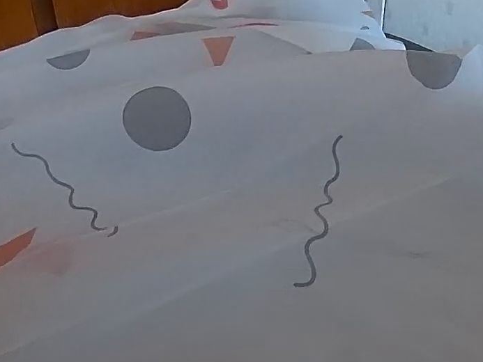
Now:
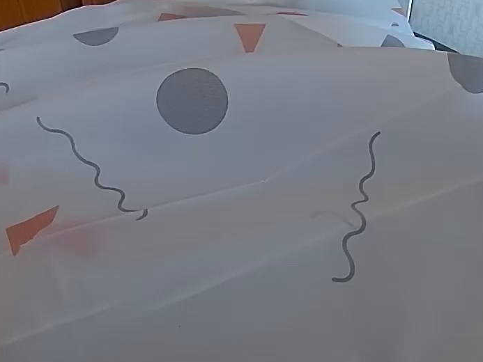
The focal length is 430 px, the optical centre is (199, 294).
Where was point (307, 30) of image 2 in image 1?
[274, 40]
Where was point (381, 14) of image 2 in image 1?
[350, 19]
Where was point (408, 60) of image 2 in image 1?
[370, 61]
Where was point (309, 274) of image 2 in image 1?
[272, 280]
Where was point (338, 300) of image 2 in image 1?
[300, 303]
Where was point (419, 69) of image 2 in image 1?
[381, 70]
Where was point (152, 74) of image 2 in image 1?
[118, 96]
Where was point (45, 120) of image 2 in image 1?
[20, 145]
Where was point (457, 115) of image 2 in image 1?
[419, 114]
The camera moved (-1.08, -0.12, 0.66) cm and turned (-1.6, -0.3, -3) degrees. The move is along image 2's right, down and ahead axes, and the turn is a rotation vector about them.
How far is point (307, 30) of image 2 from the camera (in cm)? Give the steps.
Match in image 1: (274, 40)
Lens distortion: too large to triangulate
Depth ≈ 26.1 cm
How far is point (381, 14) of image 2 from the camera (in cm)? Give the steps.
Match in image 1: (350, 19)
Lens distortion: too large to triangulate
Depth ≈ 28.5 cm
